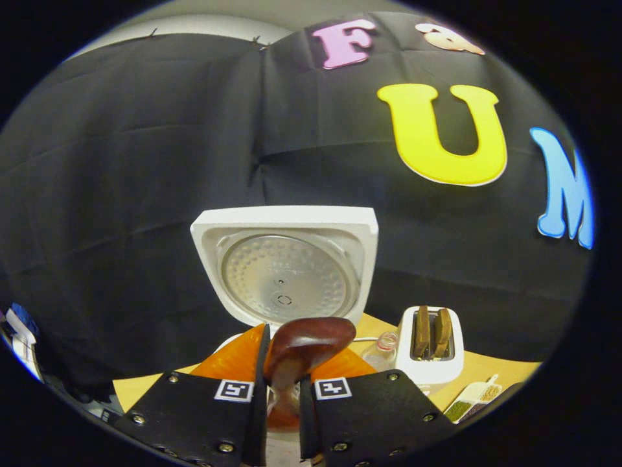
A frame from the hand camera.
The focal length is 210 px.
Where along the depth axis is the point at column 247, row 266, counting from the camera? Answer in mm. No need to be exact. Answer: 269
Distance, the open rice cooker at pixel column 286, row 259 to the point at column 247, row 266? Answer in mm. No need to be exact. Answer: 61
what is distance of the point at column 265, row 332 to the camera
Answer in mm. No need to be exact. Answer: 127
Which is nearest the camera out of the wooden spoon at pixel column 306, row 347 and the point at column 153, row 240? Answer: wooden spoon at pixel column 306, row 347
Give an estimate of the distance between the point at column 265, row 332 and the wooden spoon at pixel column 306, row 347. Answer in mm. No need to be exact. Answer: 69
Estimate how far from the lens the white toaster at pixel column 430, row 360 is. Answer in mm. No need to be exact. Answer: 233
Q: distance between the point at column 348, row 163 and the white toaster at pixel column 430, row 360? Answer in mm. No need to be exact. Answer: 556
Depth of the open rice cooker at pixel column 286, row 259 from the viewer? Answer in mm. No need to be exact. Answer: 251
